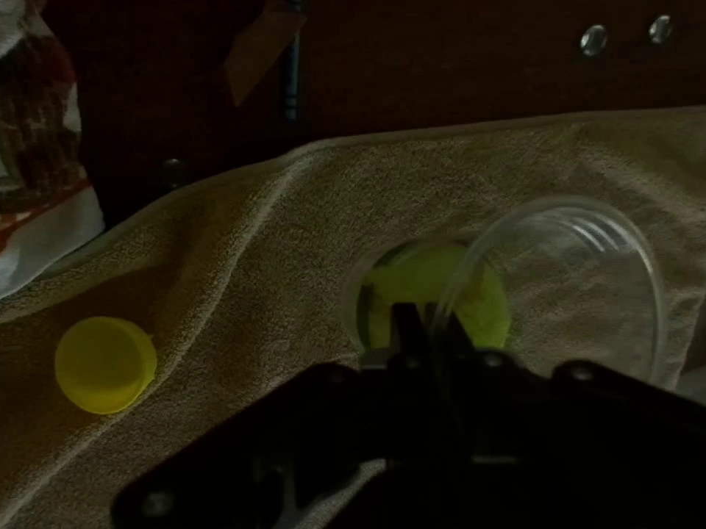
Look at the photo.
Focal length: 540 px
closer one (the tan towel @ (294, 294), the pen @ (292, 73)): the pen
point (551, 29) distance from lens: 39.6 centimetres
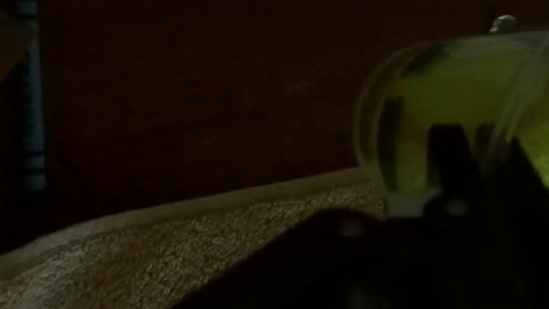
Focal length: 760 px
point (240, 135) distance from lens: 33.7 centimetres
